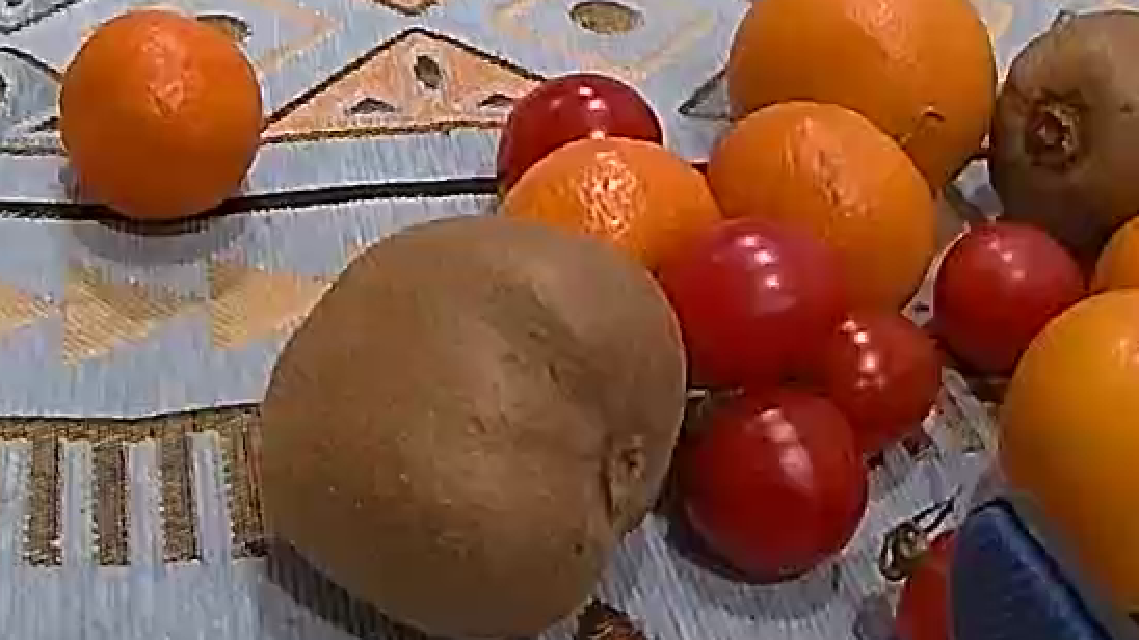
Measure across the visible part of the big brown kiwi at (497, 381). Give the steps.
Real size ~ 5.8 cm
Opposite edges: (354, 600), (592, 237)
Apparent size = sqrt((592 - 354)**2 + (600 - 237)**2) = 434 px
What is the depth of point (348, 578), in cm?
16.1
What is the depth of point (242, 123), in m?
0.242
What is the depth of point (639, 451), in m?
0.168
